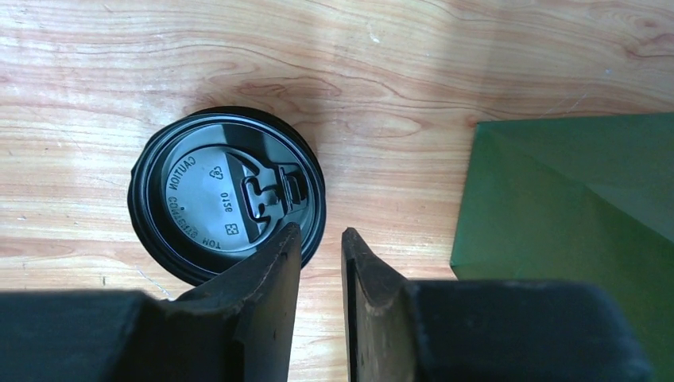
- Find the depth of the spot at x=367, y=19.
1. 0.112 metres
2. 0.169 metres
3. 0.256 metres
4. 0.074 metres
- 2.
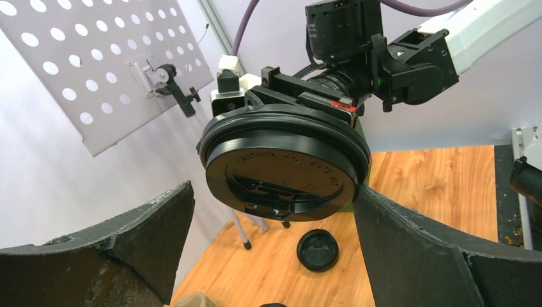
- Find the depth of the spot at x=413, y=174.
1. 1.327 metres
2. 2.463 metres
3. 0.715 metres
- 3.
